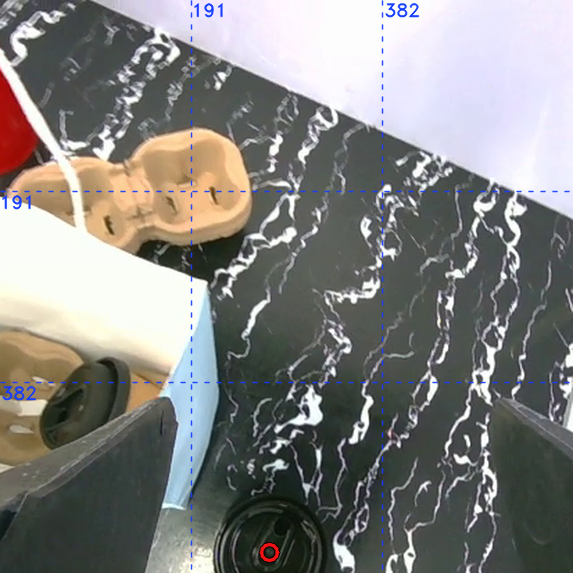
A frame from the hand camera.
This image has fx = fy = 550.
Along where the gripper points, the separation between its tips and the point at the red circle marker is seven centimetres.
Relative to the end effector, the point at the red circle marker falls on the left.
